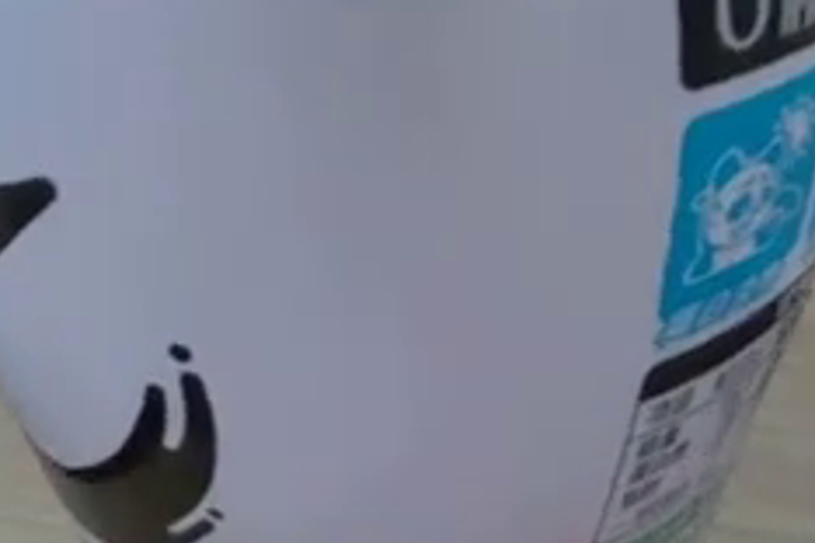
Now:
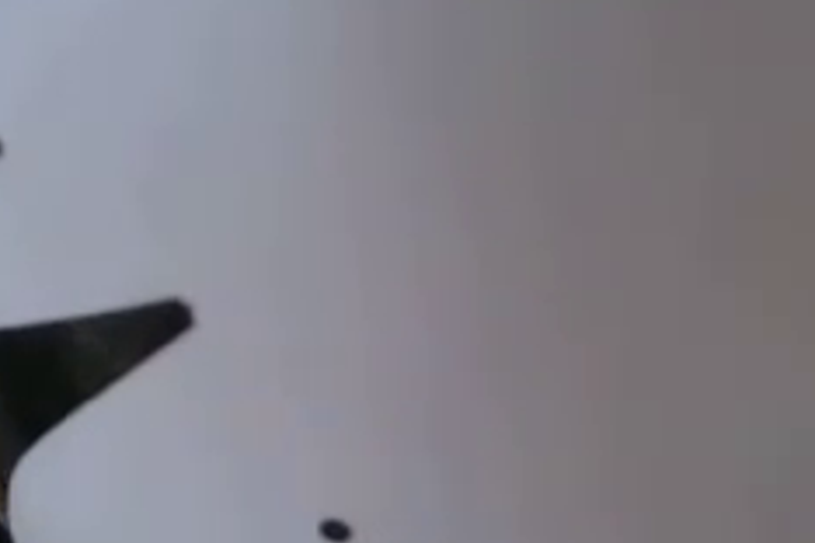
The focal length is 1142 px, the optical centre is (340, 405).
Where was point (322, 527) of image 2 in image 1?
moved
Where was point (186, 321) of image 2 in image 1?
moved
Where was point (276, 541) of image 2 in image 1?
moved
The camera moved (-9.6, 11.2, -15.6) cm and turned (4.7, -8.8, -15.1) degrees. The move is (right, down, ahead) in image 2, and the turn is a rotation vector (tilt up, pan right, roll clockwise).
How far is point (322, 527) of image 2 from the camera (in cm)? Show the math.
In image 1: it moved, so can't triangulate
Estimated depth ≈ 6.1 cm
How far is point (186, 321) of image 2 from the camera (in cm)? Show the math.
In image 1: it moved, so can't triangulate
Estimated depth ≈ 5.8 cm
